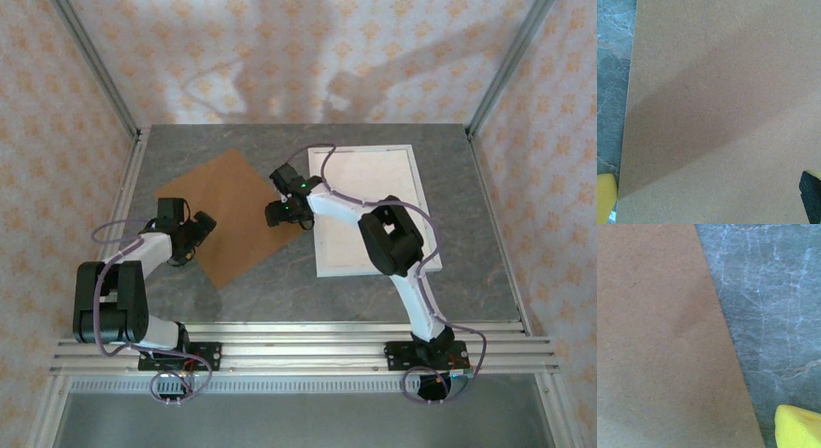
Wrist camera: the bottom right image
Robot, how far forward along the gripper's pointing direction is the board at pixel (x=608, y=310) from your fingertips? 2.9 cm
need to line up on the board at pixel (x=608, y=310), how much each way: 3.3 cm to the left / 3.6 cm up
